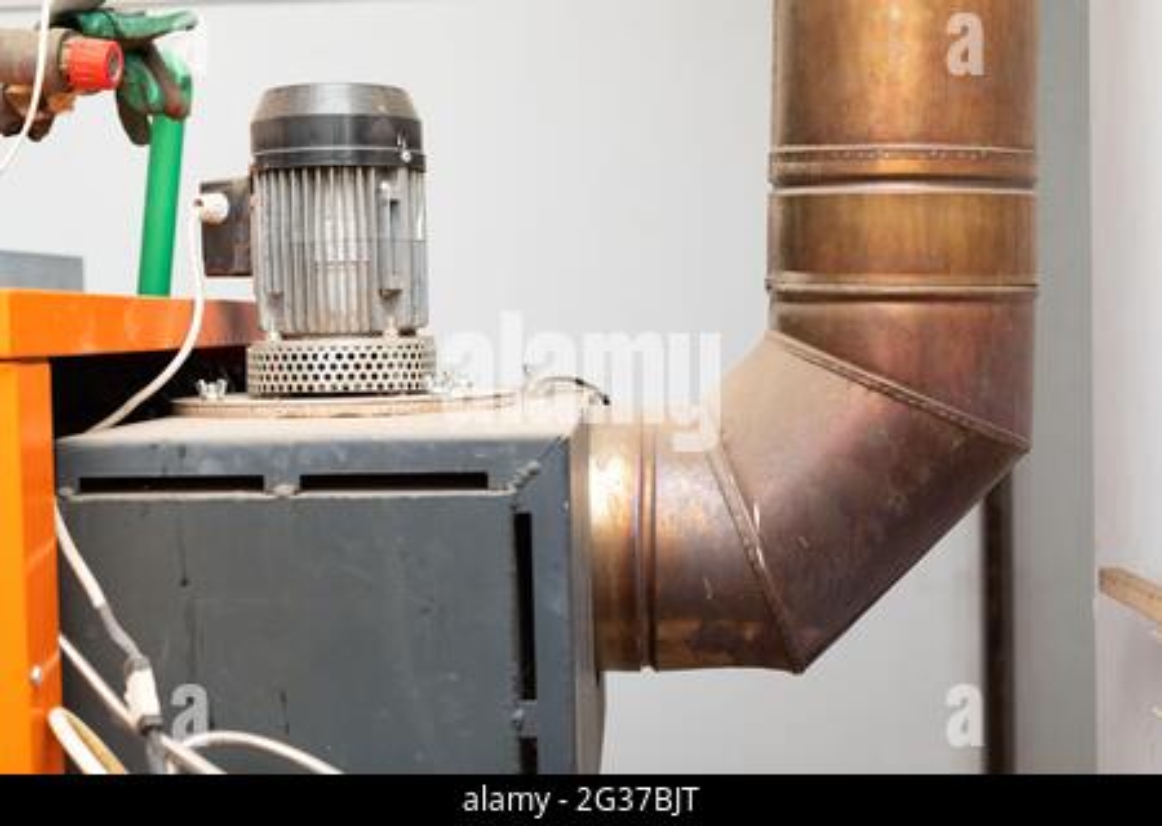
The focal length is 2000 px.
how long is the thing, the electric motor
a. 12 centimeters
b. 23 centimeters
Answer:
b.
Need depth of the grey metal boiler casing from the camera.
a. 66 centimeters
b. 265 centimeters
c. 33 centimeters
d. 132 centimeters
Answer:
d.
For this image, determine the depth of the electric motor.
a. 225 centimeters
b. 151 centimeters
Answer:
b.
